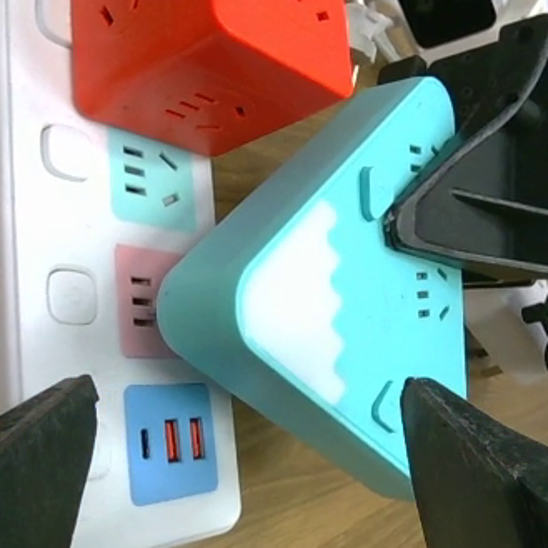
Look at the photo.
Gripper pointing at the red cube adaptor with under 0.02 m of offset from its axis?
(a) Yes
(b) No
b
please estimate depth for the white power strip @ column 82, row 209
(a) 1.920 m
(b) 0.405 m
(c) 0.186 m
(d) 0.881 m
c
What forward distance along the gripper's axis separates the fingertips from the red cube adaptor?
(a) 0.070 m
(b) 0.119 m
a
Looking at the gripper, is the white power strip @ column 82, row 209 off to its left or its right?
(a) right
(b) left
b
